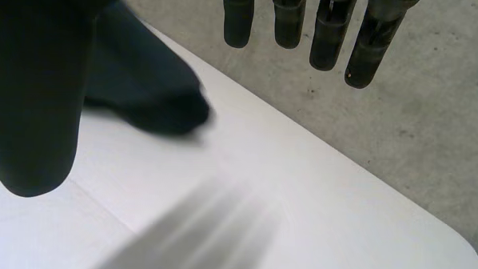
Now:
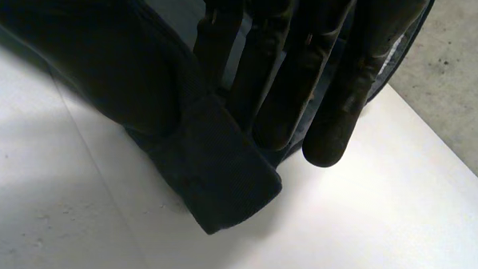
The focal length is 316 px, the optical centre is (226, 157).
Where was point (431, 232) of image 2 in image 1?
[328, 220]
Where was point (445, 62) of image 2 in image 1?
[312, 91]
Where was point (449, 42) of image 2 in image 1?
[310, 77]
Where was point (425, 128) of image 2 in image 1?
[313, 139]
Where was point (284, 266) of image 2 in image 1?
out of view
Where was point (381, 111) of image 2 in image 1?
[281, 143]
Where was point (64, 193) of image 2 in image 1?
out of view
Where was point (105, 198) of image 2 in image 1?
out of view
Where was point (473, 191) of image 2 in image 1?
[352, 176]
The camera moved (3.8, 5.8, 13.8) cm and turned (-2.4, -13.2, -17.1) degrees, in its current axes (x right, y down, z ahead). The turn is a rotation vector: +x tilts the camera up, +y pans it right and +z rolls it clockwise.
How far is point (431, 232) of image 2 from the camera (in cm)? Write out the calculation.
In image 1: (328, 220)
Lens distortion: small
Corrected for the turn = (328, 220) rotated by (2.4, 13.2, 17.1) degrees = (389, 253)
Disparity in x = 389 - 431 = -42 px
Pixels from centre = 389 - 226 = 163 px
Depth = (focal length × move right - pixels from centre × move ahead) / disparity = (316 × 3.8 - 163 × 13.8) / (-42) = (1200.8 - 2249.4) / (-42) = -1048.6 / (-42) = 25.0 cm
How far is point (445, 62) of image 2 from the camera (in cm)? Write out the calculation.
In image 1: (312, 91)
Lens distortion: small
Corrected for the turn = (312, 91) rotated by (2.4, 13.2, 17.1) degrees = (417, 113)
Disparity in y = 113 - 62 = 51 px
Pixels from centre = 113 - 157 = -44 px
Depth = (focal length × move down - pixels from centre × move ahead) / disparity = (316 × 5.8 - (-44) × 13.8) / 51 = (1832.8 - (-607.2)) / 51 = 2440 / 51 = 47.8 cm
